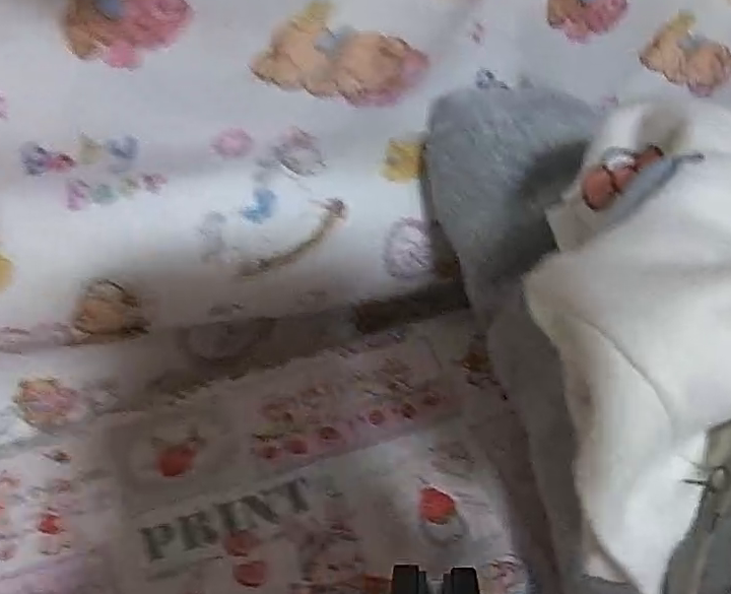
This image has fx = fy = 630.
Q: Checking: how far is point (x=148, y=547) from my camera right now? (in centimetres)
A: 15.9 centimetres.
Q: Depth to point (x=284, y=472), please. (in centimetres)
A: That's 17.9 centimetres.
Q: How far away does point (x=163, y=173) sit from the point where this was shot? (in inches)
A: Close to 6.7 inches.
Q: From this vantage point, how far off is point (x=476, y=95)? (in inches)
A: Approximately 6.9 inches.
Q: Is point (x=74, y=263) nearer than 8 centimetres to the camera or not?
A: no
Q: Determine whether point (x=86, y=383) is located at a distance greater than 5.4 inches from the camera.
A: yes
